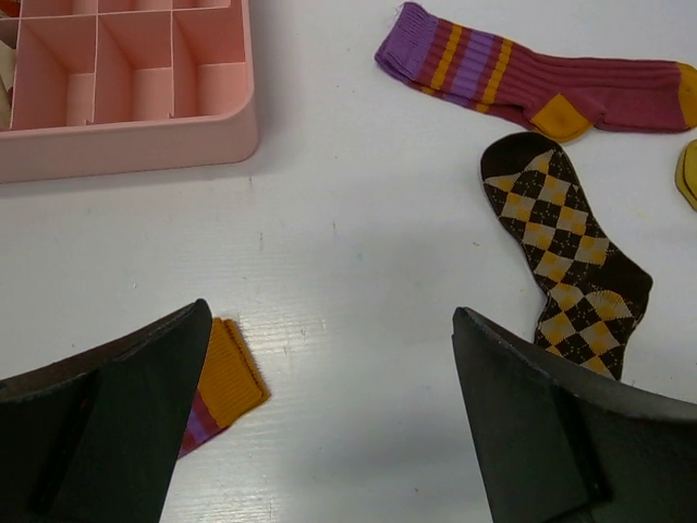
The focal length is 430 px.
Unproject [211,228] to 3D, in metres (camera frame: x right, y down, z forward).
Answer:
(-0.118, -0.031, 0.372)

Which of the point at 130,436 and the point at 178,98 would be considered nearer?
the point at 130,436

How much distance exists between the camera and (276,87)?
1.347 feet

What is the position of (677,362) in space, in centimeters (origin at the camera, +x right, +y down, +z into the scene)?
(28.3, 8.4, 36.0)

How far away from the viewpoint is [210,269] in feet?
1.19

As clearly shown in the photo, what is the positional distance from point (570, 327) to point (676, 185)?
18.9 cm

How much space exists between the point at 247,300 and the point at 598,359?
0.29 m

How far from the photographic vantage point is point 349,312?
35.8cm

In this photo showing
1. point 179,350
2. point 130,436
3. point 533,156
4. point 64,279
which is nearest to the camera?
point 130,436

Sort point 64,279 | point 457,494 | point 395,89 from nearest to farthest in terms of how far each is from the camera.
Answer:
point 457,494, point 64,279, point 395,89

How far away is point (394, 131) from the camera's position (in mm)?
404

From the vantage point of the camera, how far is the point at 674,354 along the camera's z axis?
36.2 centimetres

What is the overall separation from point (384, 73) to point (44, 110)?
0.30 m

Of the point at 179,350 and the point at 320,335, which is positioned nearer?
the point at 179,350

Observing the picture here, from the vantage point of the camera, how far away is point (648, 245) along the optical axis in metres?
0.39

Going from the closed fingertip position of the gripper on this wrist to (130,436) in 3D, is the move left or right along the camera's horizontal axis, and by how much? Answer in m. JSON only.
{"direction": "left", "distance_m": 0.043}

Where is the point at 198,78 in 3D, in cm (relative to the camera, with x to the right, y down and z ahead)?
(-14.0, -17.5, 39.9)

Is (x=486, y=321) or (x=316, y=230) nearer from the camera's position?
(x=486, y=321)

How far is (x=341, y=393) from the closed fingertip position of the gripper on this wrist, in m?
0.21

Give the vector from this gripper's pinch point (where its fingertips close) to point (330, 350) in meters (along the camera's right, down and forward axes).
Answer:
(-0.008, 0.053, 0.200)

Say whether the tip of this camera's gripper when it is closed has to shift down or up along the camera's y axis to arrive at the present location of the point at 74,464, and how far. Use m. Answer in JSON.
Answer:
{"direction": "down", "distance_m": 0.019}

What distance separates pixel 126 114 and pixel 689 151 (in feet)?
1.72

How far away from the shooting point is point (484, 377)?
115mm

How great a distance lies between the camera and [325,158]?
39.3 cm

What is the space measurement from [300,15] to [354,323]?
31.8 centimetres

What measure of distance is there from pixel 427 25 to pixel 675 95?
0.827ft

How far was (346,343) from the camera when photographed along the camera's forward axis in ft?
1.15
